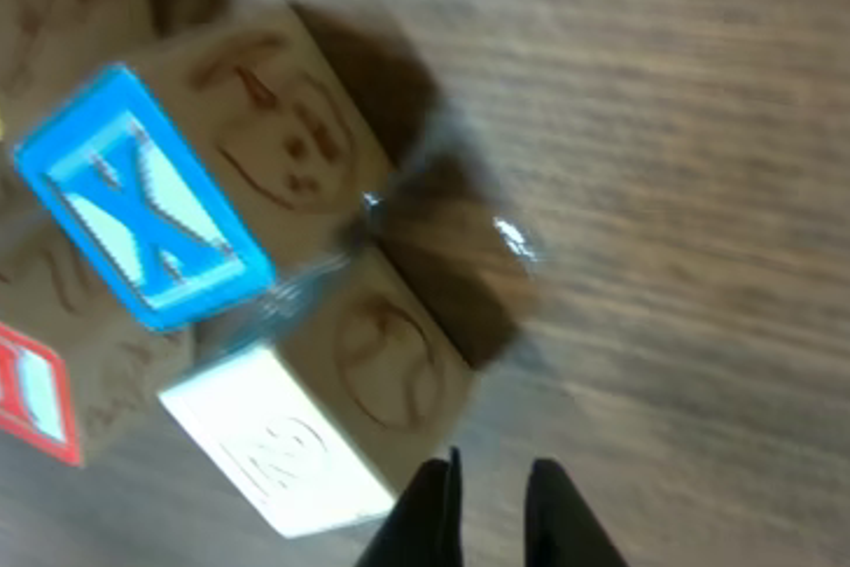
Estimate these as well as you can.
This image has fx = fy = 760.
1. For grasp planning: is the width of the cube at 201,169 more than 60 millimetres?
No
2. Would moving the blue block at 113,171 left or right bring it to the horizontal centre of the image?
right
